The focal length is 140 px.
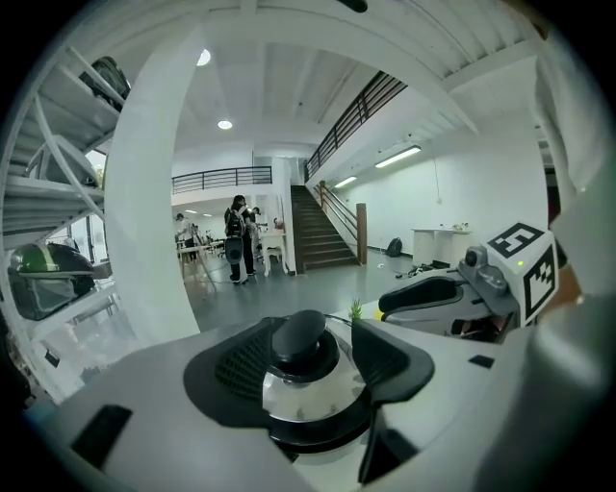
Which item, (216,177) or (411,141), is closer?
(411,141)

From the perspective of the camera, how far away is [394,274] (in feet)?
7.502

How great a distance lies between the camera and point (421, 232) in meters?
2.290

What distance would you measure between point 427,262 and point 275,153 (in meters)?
7.466

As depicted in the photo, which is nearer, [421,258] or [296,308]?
[296,308]

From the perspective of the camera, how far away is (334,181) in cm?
496.7

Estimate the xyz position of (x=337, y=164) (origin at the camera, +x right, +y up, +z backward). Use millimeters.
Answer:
(686, 2152, -3426)

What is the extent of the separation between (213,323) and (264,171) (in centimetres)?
628.7

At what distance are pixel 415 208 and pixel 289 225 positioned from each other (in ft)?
9.145

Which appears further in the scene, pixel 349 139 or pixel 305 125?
pixel 305 125

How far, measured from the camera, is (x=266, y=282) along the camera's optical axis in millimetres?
2417

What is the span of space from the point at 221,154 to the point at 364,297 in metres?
7.301

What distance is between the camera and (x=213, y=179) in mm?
5036

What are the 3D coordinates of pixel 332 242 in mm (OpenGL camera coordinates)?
(522, 127, -3454)

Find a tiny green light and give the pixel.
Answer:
(520, 263)

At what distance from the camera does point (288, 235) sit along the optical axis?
99.47 inches

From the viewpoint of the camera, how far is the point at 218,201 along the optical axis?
525.7cm

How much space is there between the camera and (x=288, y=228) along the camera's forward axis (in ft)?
8.192
